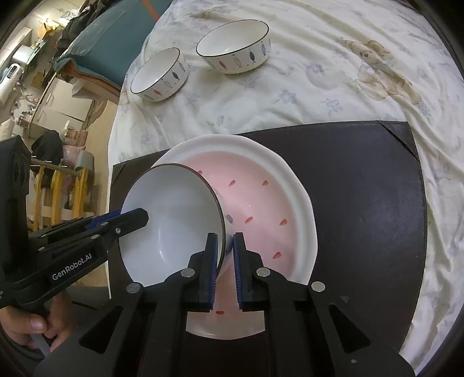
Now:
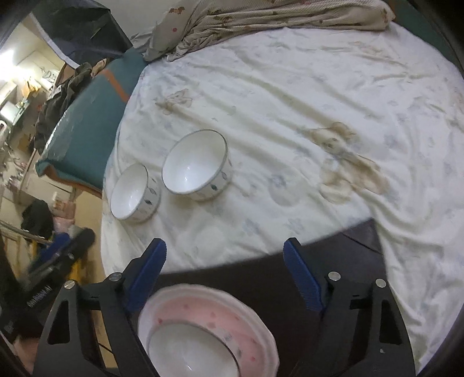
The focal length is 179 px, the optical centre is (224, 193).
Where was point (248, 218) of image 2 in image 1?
[284, 91]
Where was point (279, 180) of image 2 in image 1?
[316, 68]
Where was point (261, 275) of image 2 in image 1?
[295, 145]
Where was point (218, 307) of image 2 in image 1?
[243, 166]
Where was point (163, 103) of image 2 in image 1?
[199, 14]
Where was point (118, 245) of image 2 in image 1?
[130, 130]
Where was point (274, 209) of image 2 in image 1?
[311, 87]
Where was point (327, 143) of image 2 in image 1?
[363, 53]
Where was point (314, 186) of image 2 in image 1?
[352, 78]
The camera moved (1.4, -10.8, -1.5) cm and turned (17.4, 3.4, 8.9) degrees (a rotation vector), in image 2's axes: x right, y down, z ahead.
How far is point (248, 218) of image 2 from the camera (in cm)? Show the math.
Match in image 1: (284, 91)
Lens distortion: too large to triangulate
Estimated depth ≈ 23.7 cm
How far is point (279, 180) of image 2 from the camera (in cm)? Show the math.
Match in image 1: (316, 68)
Lens distortion: too large to triangulate
Estimated depth ≈ 24.0 cm
